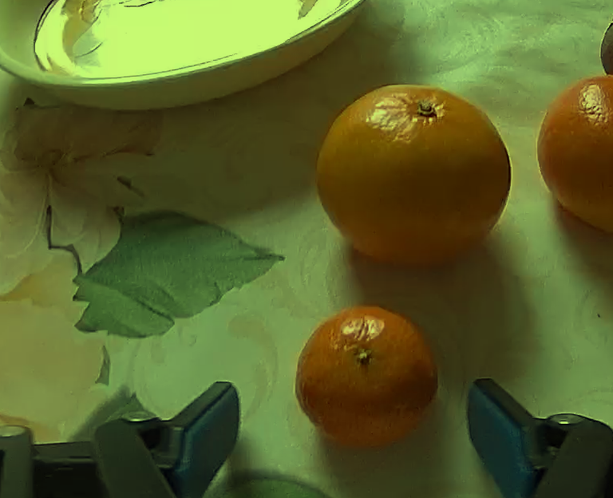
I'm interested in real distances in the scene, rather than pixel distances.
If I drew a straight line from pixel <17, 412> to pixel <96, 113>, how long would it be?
5.0 inches
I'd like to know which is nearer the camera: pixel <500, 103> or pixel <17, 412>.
pixel <17, 412>
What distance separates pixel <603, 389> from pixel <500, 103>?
4.8 inches
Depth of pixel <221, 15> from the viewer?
10.3 inches
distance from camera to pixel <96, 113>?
9.2 inches
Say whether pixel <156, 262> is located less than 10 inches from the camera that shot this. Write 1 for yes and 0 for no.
1
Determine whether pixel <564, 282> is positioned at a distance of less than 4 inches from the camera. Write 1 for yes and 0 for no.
0
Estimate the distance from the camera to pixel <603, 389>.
6.3 inches
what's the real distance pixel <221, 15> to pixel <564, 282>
7.5 inches
